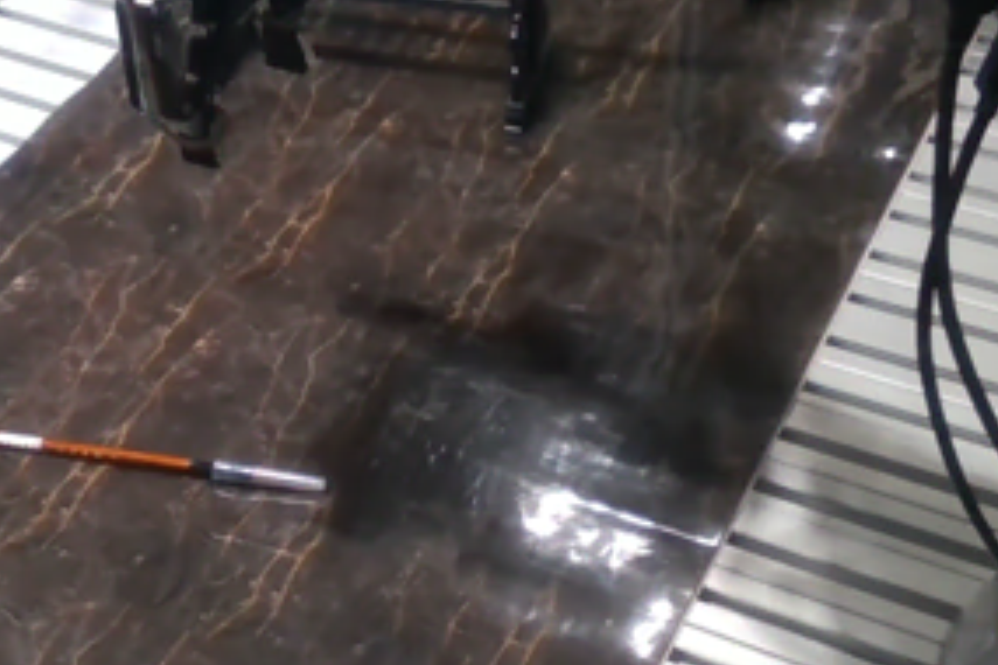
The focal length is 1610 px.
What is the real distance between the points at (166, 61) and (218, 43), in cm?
3.5
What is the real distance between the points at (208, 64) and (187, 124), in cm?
3.1
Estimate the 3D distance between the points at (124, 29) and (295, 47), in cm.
13.6
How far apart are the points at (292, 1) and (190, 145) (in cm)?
10.2
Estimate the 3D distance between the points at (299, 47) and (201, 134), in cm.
9.2
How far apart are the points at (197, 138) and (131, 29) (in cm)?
7.2
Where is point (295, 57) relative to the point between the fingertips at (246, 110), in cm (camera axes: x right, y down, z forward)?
2.3, -3.2, 2.0
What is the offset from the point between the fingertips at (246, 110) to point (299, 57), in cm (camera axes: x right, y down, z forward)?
2.5, -3.2, 1.9
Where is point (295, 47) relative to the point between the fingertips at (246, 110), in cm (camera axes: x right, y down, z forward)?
2.4, -3.6, 1.5
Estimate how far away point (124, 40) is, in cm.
73.4
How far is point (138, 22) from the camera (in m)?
0.724
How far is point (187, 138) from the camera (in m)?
0.783
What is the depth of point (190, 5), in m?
0.743
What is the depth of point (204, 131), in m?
0.784
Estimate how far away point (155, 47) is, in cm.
72.8
